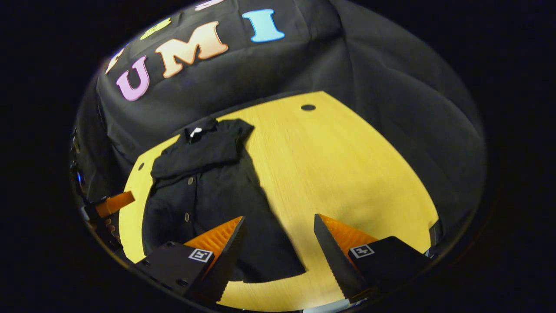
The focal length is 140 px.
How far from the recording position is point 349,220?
189mm

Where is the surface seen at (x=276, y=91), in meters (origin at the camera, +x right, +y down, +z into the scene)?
(0.016, -0.480, 0.671)

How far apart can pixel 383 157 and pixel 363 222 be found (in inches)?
6.71

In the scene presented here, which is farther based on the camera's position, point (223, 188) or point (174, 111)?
point (174, 111)

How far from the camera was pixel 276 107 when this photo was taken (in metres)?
0.499

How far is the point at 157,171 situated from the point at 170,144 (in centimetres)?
26.9

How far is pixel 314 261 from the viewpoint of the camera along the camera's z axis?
16.0cm

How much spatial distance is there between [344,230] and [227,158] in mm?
276

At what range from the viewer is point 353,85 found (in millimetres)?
675

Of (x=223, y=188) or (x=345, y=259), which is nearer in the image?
(x=345, y=259)

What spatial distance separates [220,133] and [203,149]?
3.30 inches

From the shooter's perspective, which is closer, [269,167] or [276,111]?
[269,167]

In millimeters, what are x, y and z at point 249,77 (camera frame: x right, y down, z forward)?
(-124, -523, 569)

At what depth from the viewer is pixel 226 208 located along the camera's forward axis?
244 mm

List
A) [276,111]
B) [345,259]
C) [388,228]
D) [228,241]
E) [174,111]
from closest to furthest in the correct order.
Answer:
[345,259], [228,241], [388,228], [276,111], [174,111]

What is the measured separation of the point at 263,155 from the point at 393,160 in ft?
0.981

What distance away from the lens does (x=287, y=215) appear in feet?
0.724

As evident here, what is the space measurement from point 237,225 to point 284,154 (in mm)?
222

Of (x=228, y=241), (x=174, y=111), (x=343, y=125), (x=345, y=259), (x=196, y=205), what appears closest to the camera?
(x=345, y=259)

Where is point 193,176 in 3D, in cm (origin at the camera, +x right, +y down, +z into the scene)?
(-20.2, 1.7, 31.7)

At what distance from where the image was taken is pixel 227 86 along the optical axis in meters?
0.580

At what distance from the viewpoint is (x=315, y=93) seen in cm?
52.7

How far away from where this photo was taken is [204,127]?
458 mm
